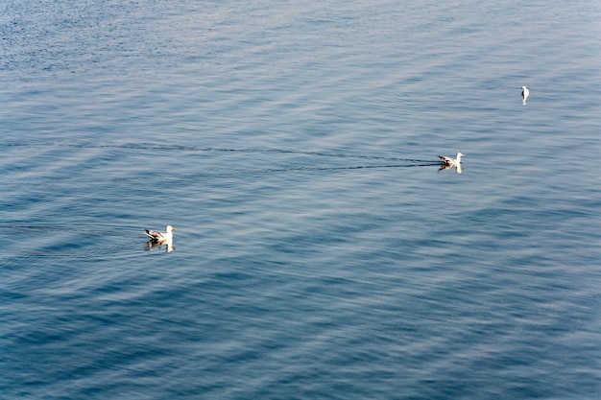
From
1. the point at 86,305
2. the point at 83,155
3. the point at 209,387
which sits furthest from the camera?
the point at 83,155

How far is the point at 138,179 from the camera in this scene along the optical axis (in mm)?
72375

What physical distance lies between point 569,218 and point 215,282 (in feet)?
95.5

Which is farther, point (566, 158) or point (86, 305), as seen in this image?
point (566, 158)

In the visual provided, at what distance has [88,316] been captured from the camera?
52.0 m

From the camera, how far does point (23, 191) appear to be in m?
69.7

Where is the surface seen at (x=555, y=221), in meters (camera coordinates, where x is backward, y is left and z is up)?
(-66.19, -19.85, -1.65)

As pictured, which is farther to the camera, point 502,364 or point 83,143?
point 83,143

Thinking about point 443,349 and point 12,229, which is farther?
point 12,229

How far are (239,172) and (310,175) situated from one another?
6.25 meters

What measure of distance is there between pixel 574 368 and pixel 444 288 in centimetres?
1097

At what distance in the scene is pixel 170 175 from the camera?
73.5 metres

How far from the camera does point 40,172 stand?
73.6 metres

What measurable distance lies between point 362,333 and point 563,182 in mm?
31559

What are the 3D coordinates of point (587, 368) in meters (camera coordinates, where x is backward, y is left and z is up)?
(-47.09, -15.88, -9.36)

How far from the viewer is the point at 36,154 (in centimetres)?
7744

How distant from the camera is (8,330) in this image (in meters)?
50.4

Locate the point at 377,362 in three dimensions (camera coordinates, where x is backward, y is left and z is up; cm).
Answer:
(-4753, -432, -908)

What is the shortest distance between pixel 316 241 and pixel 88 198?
1971 cm

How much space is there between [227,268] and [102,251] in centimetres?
920

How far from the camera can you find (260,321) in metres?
51.4

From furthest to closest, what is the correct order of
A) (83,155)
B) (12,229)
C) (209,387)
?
(83,155)
(12,229)
(209,387)

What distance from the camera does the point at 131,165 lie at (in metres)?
75.4
